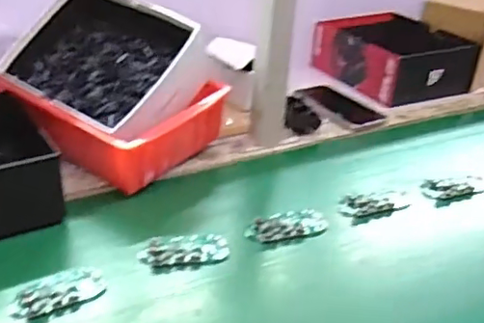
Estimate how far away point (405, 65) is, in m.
1.036
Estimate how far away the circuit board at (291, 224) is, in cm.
70.8
